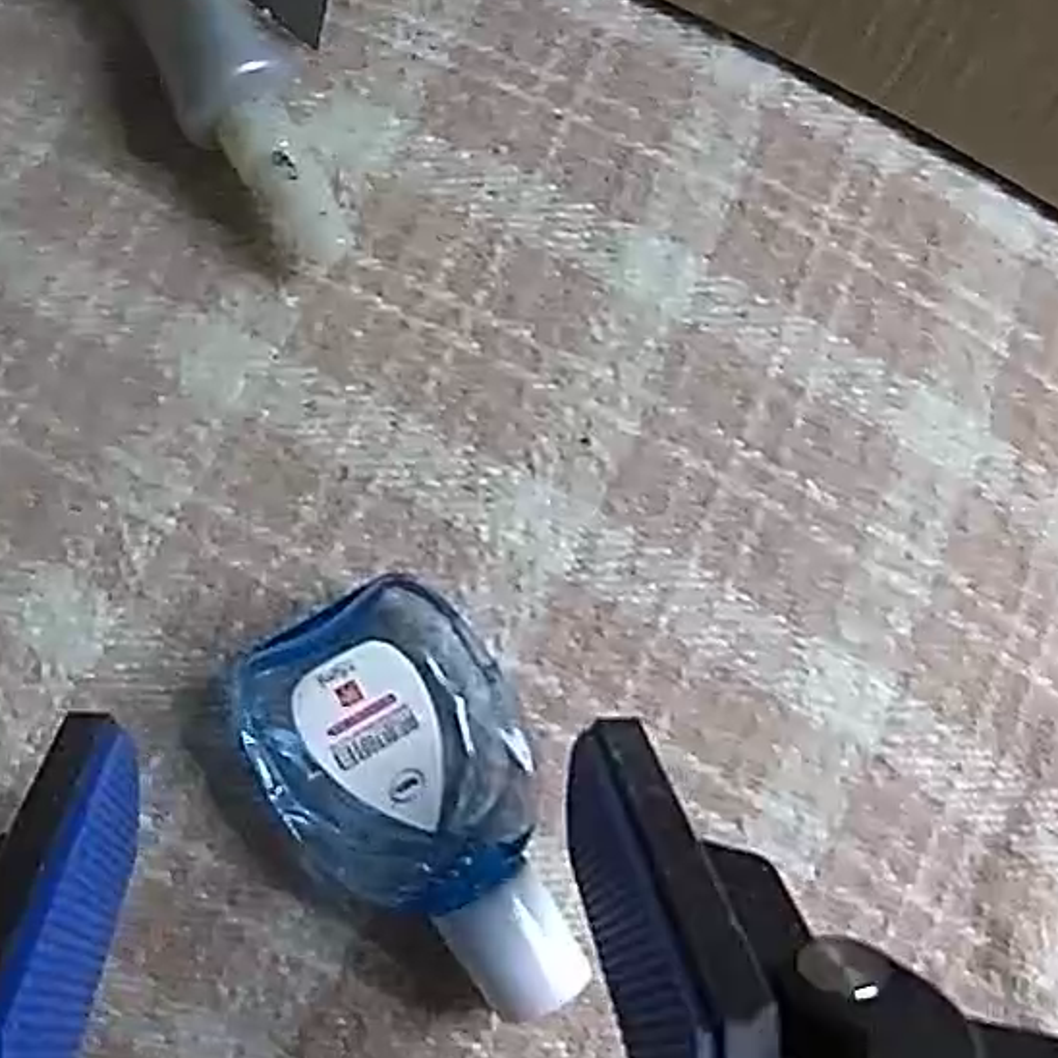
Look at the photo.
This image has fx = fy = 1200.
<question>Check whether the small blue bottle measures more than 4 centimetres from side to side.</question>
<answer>No</answer>
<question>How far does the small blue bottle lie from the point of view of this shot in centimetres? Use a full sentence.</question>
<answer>Seen from the camera, the small blue bottle lies at a depth of 13.5 centimetres.</answer>
